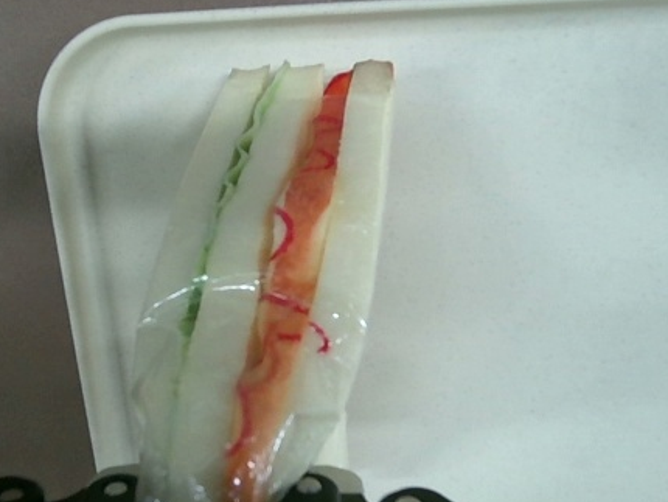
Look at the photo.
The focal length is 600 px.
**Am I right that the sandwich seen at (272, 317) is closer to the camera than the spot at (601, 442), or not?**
yes

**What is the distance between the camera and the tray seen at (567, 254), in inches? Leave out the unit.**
8.4

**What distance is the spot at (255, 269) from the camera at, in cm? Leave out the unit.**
13.6

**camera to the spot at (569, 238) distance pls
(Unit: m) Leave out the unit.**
0.212

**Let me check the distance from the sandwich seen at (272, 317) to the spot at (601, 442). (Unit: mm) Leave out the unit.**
167

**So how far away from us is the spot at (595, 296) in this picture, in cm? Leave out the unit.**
21.9

